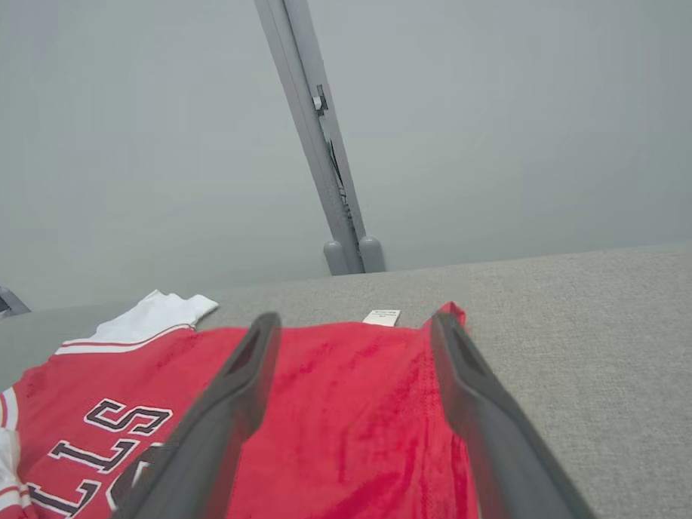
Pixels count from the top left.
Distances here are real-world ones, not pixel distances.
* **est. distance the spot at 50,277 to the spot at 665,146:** 124.1 cm
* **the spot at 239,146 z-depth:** 62.9 cm
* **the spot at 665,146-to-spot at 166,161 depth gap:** 17.0 cm
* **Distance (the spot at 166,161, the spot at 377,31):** 41.1 cm
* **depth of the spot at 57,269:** 88.8 cm
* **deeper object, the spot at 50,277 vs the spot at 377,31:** the spot at 50,277
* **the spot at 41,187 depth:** 75.6 cm
